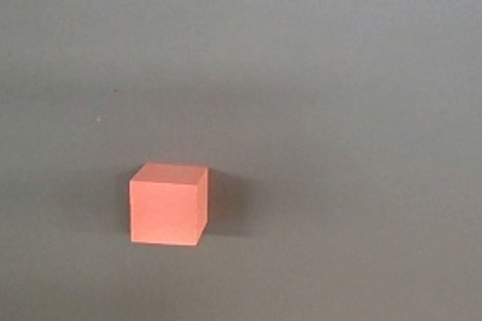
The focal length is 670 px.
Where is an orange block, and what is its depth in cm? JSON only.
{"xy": [168, 195], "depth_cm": 61.2}
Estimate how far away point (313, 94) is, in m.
0.65
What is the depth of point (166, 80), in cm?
64.4
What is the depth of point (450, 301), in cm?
70.5
